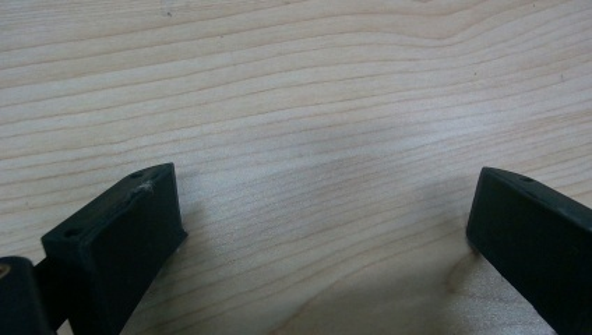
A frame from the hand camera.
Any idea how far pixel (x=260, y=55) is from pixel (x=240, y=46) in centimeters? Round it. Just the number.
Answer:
1
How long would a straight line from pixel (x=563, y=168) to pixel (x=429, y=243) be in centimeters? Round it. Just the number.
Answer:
6
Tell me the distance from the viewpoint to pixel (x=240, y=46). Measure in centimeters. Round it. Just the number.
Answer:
14
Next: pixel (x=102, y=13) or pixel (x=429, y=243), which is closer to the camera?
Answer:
pixel (x=429, y=243)
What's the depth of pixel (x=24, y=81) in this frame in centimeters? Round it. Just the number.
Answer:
13
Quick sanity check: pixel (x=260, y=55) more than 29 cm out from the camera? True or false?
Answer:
false
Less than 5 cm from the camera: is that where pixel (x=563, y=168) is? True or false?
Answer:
false
